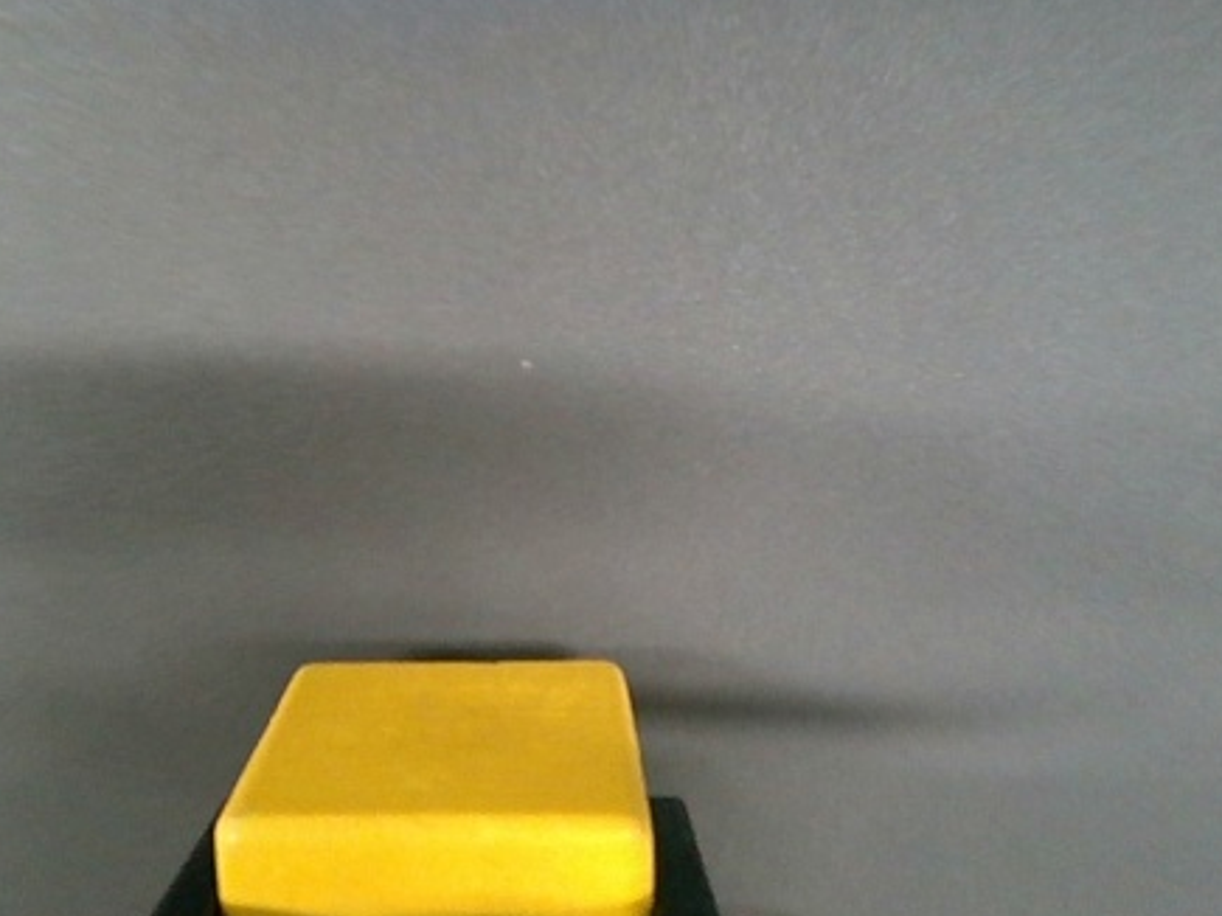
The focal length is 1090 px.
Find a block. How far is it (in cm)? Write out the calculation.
Position in the image: (434, 889)
Opposite edges: (220, 907), (653, 907)
Size in the image = 653 - 220 = 433 px
Real size ≈ 5.0 cm
Depth = focal length × real size / size in the image = 1090 × 5.0 / 433 = 12.6 cm
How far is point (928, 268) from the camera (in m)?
0.164
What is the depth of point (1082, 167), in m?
0.161
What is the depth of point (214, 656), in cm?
17.8
